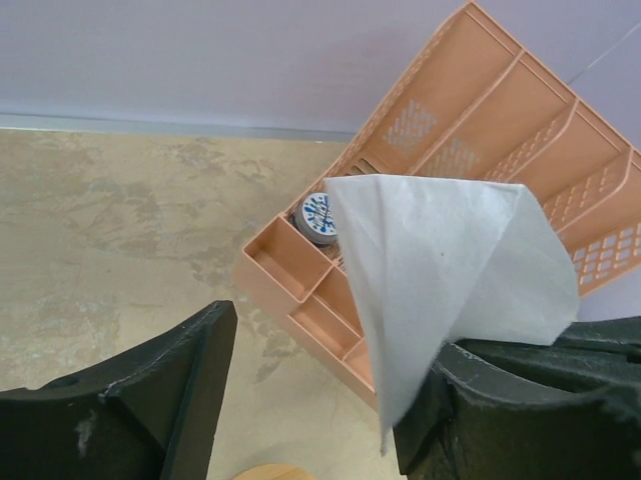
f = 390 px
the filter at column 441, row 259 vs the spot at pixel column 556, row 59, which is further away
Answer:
The spot at pixel column 556, row 59
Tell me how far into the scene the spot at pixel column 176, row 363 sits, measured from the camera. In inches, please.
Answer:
Roughly 3.5 inches
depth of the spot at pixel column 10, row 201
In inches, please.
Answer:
Roughly 16.4 inches
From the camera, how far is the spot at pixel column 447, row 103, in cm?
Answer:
Roughly 50.9 centimeters
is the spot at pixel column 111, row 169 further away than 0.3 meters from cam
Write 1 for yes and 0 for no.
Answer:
1
